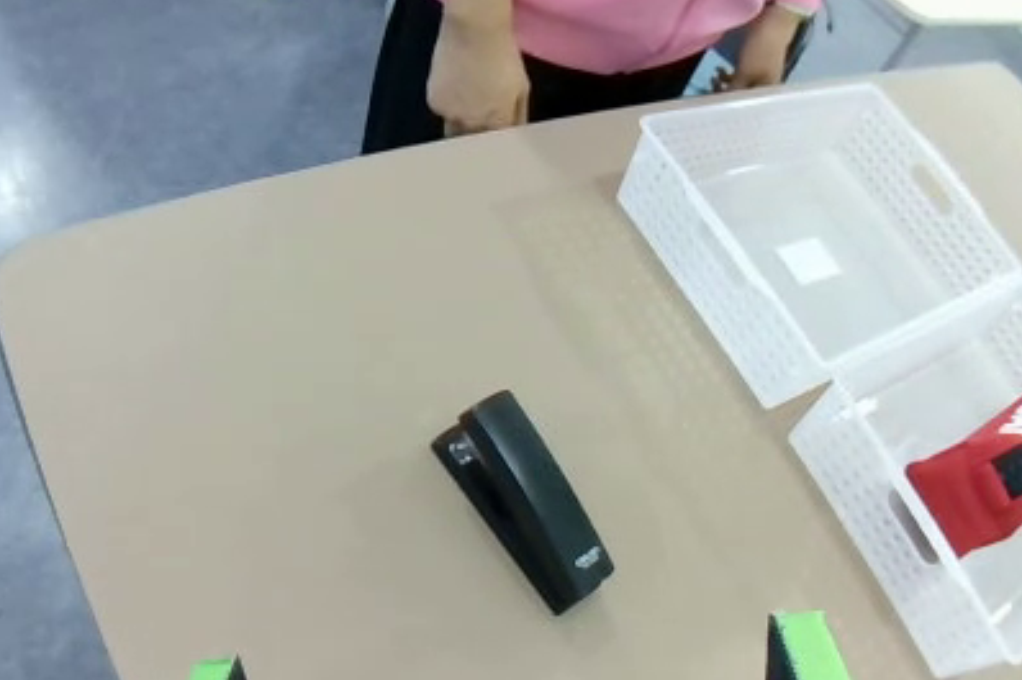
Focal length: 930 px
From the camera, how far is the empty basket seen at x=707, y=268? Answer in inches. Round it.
~23 in
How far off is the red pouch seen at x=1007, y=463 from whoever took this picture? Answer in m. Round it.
~0.51 m
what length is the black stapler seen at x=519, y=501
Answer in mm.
~114 mm
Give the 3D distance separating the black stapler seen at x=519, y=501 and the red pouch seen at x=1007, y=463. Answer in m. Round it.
~0.32 m
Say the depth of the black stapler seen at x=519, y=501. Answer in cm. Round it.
~47 cm
